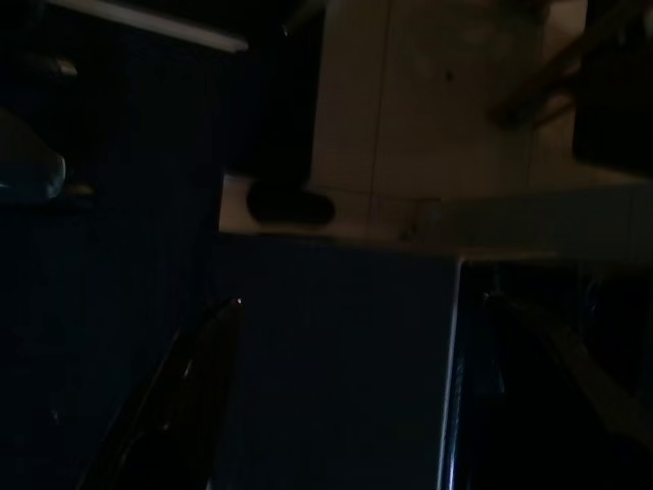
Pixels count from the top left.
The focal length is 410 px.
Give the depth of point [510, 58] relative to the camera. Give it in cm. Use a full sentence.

In this image, the depth of point [510, 58] is roughly 87.5 centimeters.

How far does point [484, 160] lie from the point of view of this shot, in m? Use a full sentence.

Point [484, 160] is at a depth of 0.856 meters.

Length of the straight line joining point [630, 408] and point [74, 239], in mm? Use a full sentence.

Taking depth into account, point [630, 408] and point [74, 239] are 693 millimeters apart.

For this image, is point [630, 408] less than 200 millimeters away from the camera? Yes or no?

yes

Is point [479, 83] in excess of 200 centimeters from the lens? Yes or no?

no

